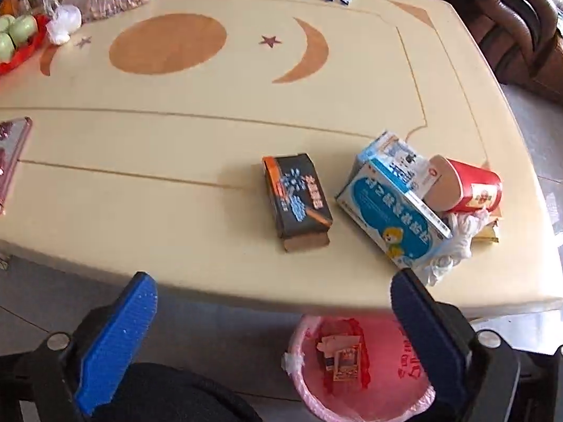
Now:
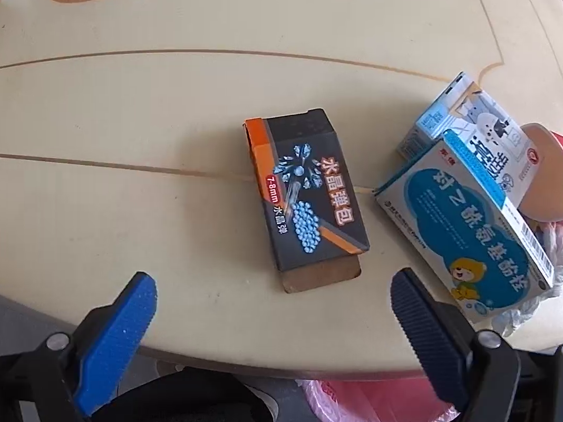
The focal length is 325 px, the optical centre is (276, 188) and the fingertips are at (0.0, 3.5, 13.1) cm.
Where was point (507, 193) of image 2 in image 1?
[413, 191]
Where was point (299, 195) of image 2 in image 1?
[293, 193]
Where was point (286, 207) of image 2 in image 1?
[287, 198]
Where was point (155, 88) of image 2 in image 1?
[203, 139]
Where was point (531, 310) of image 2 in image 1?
[446, 265]
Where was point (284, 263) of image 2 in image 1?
[286, 226]
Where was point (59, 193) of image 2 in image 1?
[124, 195]
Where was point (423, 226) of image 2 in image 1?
[363, 211]
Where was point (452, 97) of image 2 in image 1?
[379, 143]
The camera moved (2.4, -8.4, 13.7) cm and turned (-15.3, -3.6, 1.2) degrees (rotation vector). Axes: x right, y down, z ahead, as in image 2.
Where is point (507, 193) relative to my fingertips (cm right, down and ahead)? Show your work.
Same point in image 1: (413, 191)
Lens distortion: noticeable, but triangulation still works here
With the camera's turn undone = (413, 191) rotated by (15.3, 3.6, -1.2) degrees = (442, 98)
Disparity in y = 98 − 193 = -95 px
Pixels from centre = 98 − 188 = -90 px
Depth = (focal length × move down − pixels from centre × move ahead) ÷ disparity = (325 × (-8.4) − (-90) × 13.7) ÷ (-95) = (-2730 − (-1233)) ÷ (-95) = -1497 ÷ (-95) = 15.8 cm
Right of the camera ≈ 13.8 cm
Down from the camera ≈ 0.3 cm
Offset = (right, down, depth) − fingertips = (13.8, 0.3, 15.8) − (0.0, 3.5, 13.1) = (13.8, -3.2, 2.7) cm
Between the fingers? no
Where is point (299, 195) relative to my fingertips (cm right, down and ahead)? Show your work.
Same point in image 1: (293, 193)
Lens distortion: small
With the camera's turn undone = (293, 193) rotated by (15.3, 3.6, -1.2) degrees = (314, 104)
Disparity in y = 104 − 195 = -91 px
Pixels from centre = 104 − 188 = -84 px
Depth = (focal length × move down − pixels from centre × move ahead) ÷ disparity = (325 × (-8.4) − (-84) × 13.7) ÷ (-91) = (-2730 − (-1150.8)) ÷ (-91) = -1579.2 ÷ (-91) = 17.4 cm
Right of the camera = (x − centre x) × depth ÷ focal length = (299 − 276) × 17.4 ÷ 325 = 1.2 cm
Down from the camera = (y − centre y) × depth ÷ focal length = (195 − 188) × 17.4 ÷ 325 = 0.4 cm
Offset = (right, down, depth) − fingertips = (1.2, 0.4, 17.4) − (0.0, 3.5, 13.1) = (1.2, -3.1, 4.3) cm
Between the fingers? no
